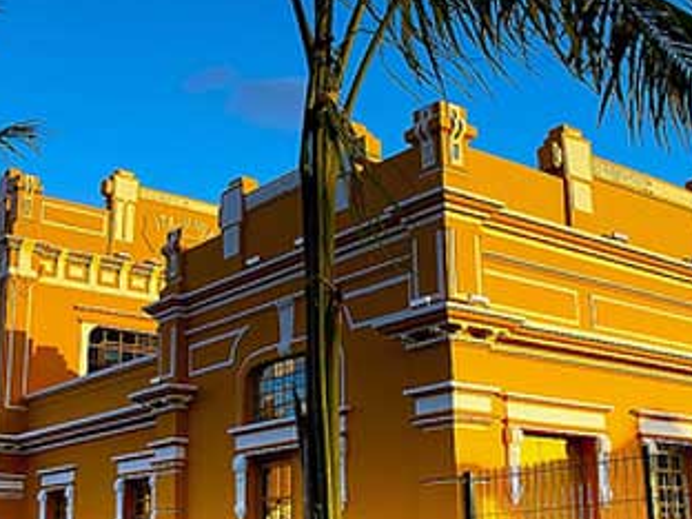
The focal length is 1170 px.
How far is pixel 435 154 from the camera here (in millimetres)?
12407

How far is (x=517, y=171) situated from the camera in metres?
13.8

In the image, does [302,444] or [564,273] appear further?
[564,273]

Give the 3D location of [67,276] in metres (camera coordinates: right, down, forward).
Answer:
(-5.48, 0.33, 23.00)

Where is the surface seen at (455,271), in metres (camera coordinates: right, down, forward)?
(1.13, 0.13, 12.06)

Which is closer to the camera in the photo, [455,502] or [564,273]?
[455,502]

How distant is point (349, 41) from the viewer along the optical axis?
592 centimetres

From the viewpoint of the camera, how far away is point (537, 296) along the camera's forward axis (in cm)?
1338

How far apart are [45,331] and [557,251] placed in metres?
12.1

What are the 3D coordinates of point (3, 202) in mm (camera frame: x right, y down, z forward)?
(-6948, -1146, 23636)

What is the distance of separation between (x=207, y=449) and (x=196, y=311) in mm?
1876

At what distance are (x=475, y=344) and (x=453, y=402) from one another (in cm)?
73

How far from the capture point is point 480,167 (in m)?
13.3

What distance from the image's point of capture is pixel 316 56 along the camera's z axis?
584 centimetres

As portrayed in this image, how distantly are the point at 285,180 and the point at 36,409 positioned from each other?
9.08 m

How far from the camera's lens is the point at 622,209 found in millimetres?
15223

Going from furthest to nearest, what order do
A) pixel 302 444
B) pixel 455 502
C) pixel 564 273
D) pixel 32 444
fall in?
pixel 32 444 > pixel 564 273 > pixel 455 502 > pixel 302 444

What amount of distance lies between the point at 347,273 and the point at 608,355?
323 cm

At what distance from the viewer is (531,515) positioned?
1190cm

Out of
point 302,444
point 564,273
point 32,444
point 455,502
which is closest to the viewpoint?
point 302,444

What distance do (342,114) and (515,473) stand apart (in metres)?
6.16

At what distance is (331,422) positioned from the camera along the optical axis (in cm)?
538

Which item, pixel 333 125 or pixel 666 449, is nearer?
pixel 333 125
